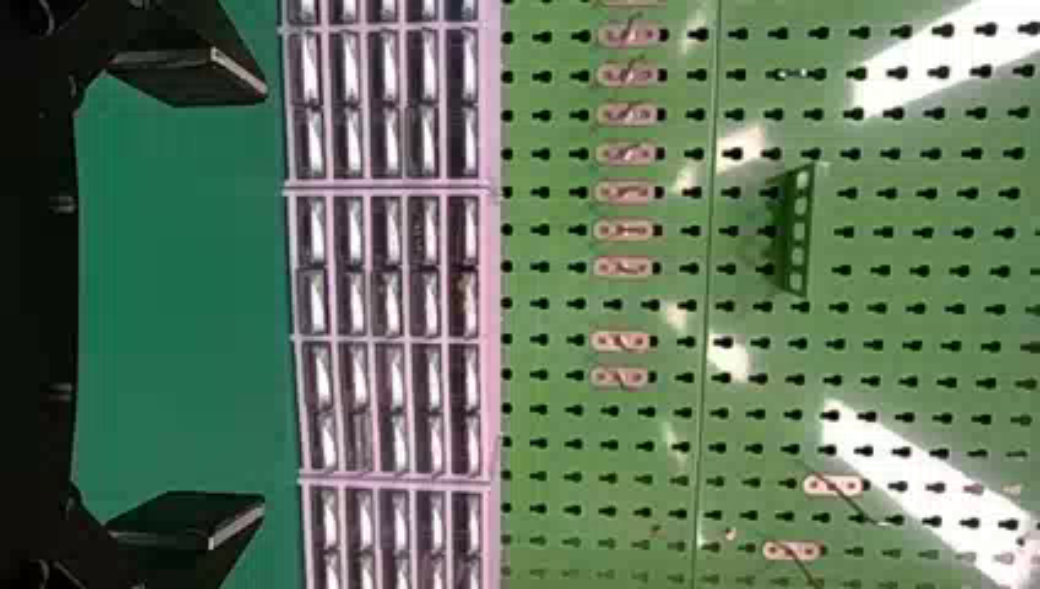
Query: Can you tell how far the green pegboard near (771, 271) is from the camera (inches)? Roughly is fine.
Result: 28
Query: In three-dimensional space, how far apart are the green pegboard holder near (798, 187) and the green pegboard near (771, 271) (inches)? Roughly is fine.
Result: 5
